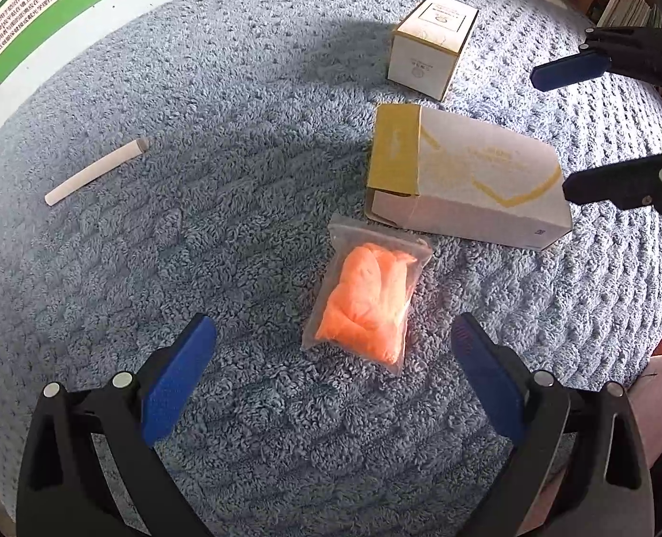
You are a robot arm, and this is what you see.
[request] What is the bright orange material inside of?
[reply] It is inside a small clear plastic bag.
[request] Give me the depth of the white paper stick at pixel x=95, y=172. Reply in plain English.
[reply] The image puts the white paper stick at pixel x=95, y=172 at a depth of 163 mm.
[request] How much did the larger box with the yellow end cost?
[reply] The photo can't tell us what the box cost.
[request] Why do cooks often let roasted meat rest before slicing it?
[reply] Resting helps the meat hold on to more of its juices when it is cut.
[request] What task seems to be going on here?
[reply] A gripper seems to be reaching toward small items laid out on a fuzzy surface, perhaps to pick one up.
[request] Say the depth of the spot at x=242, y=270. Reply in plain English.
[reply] In camera coordinates, the spot at x=242, y=270 has a depth of 147 mm.
